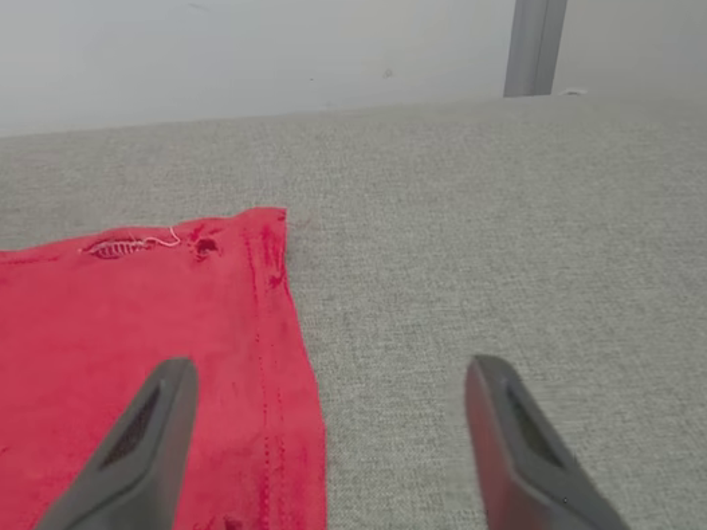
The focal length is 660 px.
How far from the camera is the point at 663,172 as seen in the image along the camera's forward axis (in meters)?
0.338

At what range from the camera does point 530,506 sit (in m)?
0.081

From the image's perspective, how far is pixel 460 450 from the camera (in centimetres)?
20.7

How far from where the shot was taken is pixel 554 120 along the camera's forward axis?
0.385 m

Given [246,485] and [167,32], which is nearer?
[246,485]

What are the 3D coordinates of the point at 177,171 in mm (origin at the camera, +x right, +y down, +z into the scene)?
(-92, -49, 340)

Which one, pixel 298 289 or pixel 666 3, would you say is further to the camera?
pixel 666 3

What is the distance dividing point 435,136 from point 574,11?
30.4 centimetres

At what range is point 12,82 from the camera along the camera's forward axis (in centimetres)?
54.2

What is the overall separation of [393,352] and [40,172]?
22.8 centimetres

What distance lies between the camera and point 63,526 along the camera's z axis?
2.86 inches

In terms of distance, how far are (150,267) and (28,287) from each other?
50mm

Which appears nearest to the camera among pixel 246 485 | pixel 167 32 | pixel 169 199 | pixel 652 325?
pixel 246 485

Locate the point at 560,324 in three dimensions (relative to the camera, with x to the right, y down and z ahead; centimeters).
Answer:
(7.7, 2.2, 25.0)

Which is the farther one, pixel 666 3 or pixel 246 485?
pixel 666 3

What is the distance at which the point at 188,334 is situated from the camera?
236 mm

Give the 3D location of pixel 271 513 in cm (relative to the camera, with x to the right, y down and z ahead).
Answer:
(-2.3, 7.0, 18.5)

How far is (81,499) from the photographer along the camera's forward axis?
0.076 metres

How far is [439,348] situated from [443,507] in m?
0.061

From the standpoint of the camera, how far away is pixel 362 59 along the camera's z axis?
581 millimetres

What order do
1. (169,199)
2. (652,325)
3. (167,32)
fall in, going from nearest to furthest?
(652,325), (169,199), (167,32)

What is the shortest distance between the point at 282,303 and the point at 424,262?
0.065 metres

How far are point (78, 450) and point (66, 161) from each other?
207mm
